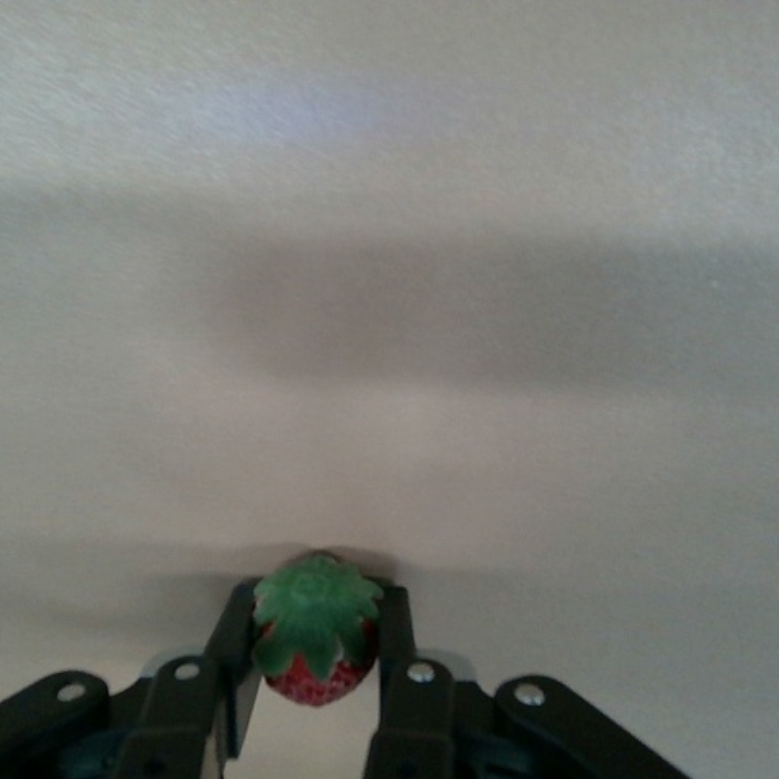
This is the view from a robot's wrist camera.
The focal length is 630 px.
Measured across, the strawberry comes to three centimetres.
